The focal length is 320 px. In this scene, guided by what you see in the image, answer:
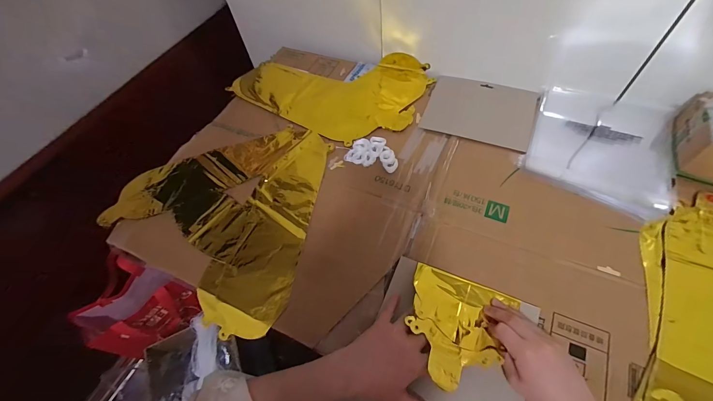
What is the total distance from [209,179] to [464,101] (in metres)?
0.527

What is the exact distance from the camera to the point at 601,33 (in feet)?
1.850

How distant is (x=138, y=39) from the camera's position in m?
0.987

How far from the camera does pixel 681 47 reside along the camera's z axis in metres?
0.497

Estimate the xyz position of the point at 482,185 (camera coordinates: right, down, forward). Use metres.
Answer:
(0.210, -0.025, 0.537)

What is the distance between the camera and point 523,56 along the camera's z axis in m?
0.640

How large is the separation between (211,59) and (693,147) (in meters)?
1.162

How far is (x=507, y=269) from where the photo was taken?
462 millimetres

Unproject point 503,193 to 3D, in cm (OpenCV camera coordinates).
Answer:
(24.0, -1.1, 52.3)

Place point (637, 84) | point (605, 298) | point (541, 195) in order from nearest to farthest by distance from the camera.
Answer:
1. point (605, 298)
2. point (541, 195)
3. point (637, 84)

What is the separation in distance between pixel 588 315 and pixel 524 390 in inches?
5.66

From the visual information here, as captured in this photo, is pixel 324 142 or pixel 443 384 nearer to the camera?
pixel 443 384

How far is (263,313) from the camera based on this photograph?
454 mm

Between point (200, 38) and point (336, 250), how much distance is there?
0.850 metres

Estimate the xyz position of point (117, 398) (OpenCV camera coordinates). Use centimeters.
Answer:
(-90.9, 75.4, 121.9)

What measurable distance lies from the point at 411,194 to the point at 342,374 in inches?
11.50

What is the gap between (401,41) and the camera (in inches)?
26.08

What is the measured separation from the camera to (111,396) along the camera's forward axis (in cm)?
120.0

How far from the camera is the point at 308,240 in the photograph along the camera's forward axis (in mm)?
503

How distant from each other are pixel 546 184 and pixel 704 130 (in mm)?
226

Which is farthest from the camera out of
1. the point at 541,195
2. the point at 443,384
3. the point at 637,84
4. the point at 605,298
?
the point at 637,84

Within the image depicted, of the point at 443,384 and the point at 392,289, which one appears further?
the point at 392,289

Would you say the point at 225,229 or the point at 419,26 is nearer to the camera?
the point at 225,229
